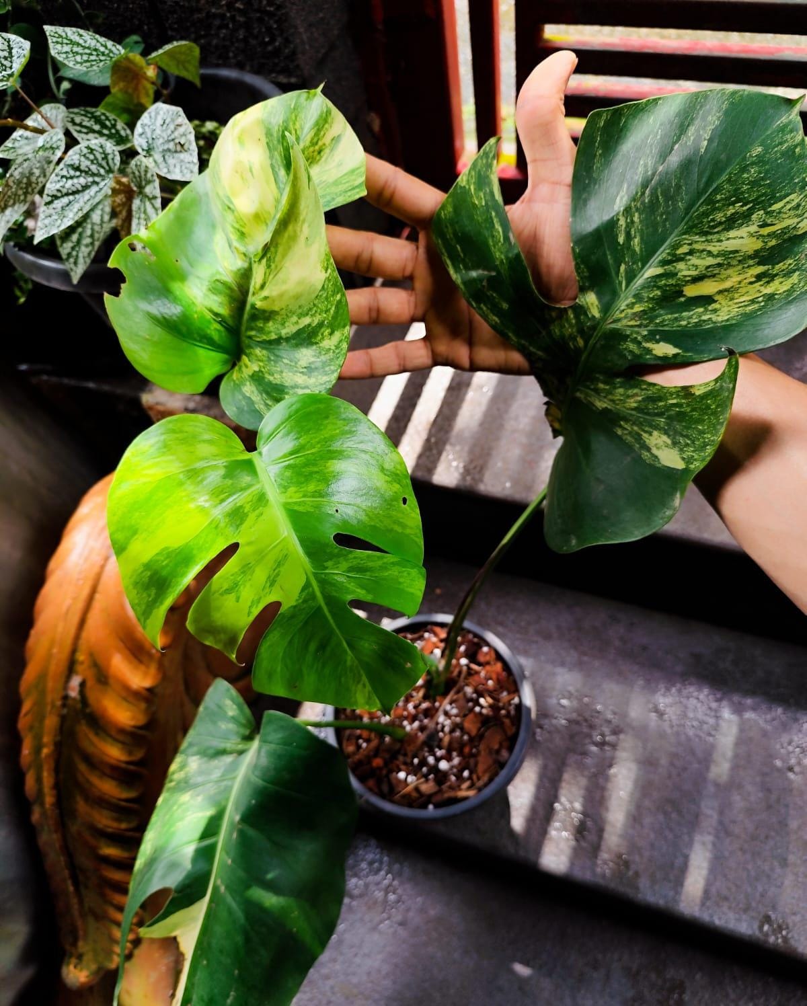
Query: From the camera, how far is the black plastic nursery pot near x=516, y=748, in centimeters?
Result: 63.1 cm
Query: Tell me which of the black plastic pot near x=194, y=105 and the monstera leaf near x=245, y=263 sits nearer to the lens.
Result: the monstera leaf
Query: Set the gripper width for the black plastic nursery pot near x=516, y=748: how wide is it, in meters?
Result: 0.126 m
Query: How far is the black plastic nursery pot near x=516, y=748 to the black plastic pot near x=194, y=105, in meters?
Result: 0.475 m
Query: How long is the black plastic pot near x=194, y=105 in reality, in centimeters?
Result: 18.8 cm
